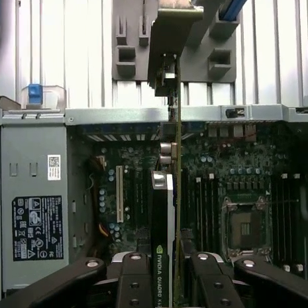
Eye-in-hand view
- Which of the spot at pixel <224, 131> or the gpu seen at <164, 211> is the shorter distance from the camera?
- The gpu seen at <164, 211>
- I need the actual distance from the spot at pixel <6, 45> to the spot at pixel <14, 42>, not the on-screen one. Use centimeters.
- 1.4 cm
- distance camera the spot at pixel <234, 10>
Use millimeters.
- 381 mm
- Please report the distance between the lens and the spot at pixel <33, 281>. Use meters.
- 0.255 m
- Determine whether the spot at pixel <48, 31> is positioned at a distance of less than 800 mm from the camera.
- Yes
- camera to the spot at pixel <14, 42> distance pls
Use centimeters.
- 43.1 cm
